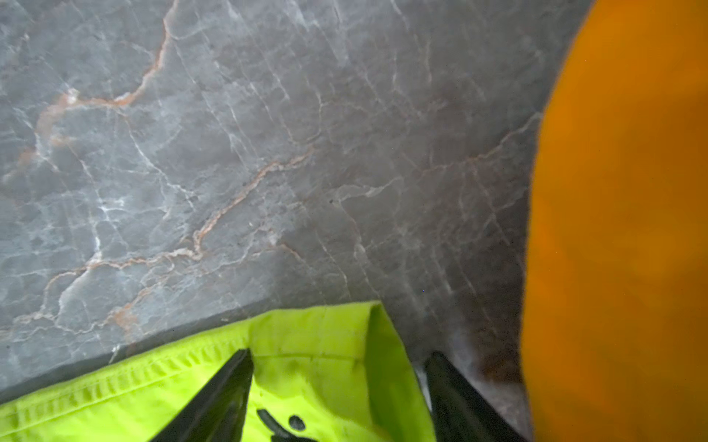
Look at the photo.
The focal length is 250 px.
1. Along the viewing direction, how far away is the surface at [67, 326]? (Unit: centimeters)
11.4 cm
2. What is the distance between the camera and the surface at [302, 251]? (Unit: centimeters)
9.9 cm
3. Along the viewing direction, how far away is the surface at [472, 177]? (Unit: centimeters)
9.0 cm
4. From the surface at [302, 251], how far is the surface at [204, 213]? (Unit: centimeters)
4.4 cm
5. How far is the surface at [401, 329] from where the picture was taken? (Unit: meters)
0.097 m
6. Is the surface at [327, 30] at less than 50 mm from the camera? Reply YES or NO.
NO
